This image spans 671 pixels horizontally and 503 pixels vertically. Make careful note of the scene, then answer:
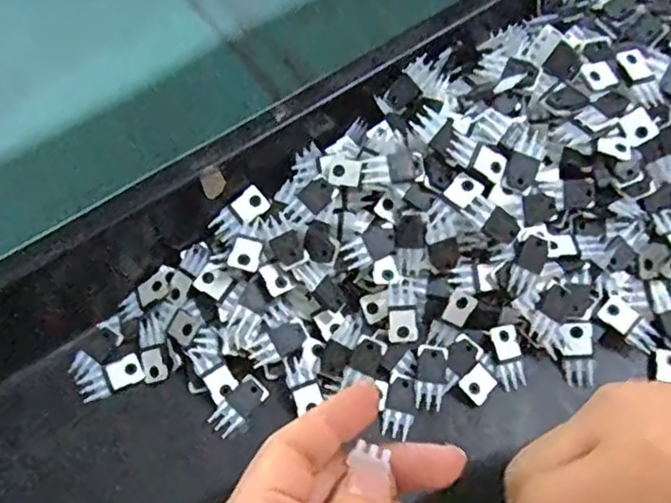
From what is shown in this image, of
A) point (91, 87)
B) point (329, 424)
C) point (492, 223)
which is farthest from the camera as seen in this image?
point (91, 87)

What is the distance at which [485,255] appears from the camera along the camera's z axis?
338 millimetres

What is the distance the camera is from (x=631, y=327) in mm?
340

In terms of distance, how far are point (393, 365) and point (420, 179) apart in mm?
101

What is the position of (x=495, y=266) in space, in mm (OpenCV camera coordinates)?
(85, 8, 333)

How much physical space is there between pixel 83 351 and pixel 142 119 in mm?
179

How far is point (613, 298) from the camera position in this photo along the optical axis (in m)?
0.35

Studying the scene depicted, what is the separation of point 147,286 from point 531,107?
23.4 centimetres

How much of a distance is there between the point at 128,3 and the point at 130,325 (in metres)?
0.28

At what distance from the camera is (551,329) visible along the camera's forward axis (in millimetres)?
333

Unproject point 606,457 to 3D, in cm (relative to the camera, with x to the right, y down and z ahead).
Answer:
(8.8, 6.7, 20.3)

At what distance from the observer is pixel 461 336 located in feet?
1.11

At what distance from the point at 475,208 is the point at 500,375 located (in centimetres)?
9.1

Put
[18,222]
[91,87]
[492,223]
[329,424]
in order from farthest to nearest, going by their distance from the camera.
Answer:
1. [91,87]
2. [18,222]
3. [492,223]
4. [329,424]

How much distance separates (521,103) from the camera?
0.35 m

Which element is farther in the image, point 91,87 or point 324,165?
point 91,87

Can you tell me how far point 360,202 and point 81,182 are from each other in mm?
193

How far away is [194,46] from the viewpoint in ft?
1.52

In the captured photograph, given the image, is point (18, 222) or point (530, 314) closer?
point (530, 314)

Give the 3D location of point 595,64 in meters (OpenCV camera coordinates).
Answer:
(0.135, -0.097, 0.333)

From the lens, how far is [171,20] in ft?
1.57

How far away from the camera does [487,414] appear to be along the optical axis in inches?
12.80

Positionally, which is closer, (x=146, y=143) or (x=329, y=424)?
(x=329, y=424)
